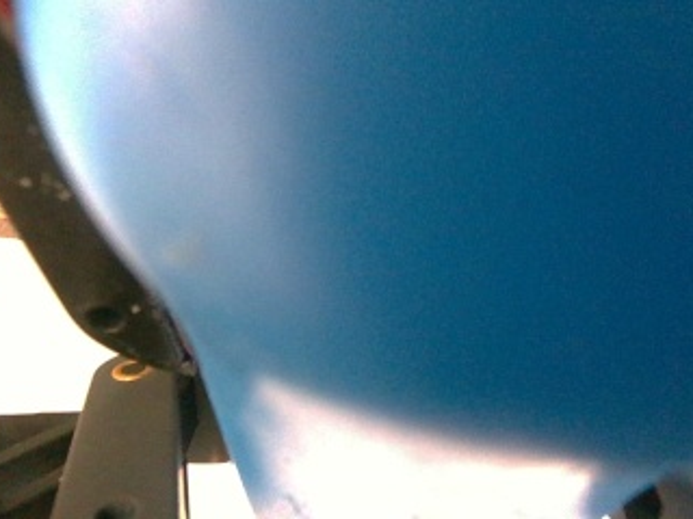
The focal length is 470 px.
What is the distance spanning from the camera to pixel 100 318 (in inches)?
2.65

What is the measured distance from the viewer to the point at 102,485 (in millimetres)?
61

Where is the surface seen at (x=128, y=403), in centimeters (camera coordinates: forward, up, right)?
(7.4, -2.3, -3.5)

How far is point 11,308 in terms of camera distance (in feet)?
3.60

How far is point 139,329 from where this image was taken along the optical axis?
7.0 cm

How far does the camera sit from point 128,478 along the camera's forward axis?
6.2 centimetres

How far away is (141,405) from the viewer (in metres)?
0.07

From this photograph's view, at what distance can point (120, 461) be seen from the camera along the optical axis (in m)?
0.06

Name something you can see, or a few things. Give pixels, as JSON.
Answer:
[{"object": "blue bottle", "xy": [475, 217]}]

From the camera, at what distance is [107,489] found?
0.06 meters
